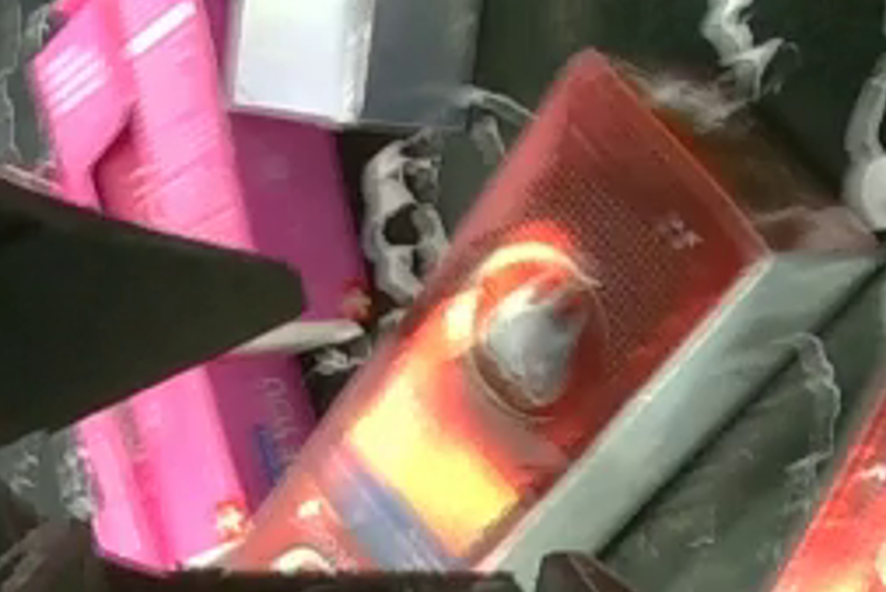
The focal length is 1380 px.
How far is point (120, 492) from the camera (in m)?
0.39
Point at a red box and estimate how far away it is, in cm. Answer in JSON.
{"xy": [639, 264], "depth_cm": 24.7}
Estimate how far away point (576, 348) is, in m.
0.26
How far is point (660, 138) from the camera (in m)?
0.24
